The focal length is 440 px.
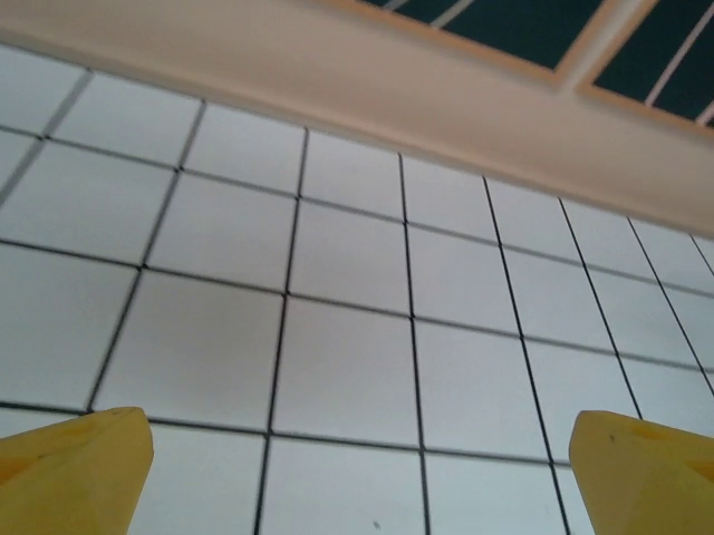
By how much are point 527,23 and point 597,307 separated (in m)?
0.273

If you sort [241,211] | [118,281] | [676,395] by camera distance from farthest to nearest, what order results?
[676,395], [241,211], [118,281]

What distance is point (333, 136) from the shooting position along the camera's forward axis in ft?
1.477

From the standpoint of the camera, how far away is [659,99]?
1.496ft

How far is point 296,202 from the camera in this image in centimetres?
38.0

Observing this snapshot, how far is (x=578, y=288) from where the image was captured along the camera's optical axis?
43.0 centimetres

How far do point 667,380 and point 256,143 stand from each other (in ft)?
1.417

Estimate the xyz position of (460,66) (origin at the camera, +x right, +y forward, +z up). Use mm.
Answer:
(104, 432, 201)

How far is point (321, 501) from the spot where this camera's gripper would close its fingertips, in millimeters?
186

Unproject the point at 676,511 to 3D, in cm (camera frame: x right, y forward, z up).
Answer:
(4.7, 6.4, -3.5)

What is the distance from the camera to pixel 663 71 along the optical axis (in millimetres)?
435

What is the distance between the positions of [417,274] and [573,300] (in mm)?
163

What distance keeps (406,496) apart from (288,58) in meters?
0.392

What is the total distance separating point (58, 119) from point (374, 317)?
299mm

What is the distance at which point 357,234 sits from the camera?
1.246 ft

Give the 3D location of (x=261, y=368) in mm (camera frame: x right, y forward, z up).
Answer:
(-60, 285, -63)

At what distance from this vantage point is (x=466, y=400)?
1.042 feet

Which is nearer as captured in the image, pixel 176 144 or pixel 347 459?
pixel 347 459

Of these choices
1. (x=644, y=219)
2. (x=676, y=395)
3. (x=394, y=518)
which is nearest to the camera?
(x=394, y=518)

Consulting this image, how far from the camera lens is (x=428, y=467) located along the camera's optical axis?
0.281 m

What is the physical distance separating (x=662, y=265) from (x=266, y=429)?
0.477 metres

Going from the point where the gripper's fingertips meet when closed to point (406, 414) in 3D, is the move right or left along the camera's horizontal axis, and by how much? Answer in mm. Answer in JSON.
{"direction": "right", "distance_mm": 33}

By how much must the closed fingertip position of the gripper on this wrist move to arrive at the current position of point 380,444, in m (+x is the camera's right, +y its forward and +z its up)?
(0.015, 0.187, -0.077)

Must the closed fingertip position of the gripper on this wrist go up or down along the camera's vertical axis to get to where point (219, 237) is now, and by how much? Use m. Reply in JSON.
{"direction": "up", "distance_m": 0.059}

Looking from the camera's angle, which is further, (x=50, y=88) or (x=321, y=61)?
(x=321, y=61)

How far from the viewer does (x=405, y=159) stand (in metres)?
0.464

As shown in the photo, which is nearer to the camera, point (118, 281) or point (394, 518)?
point (394, 518)
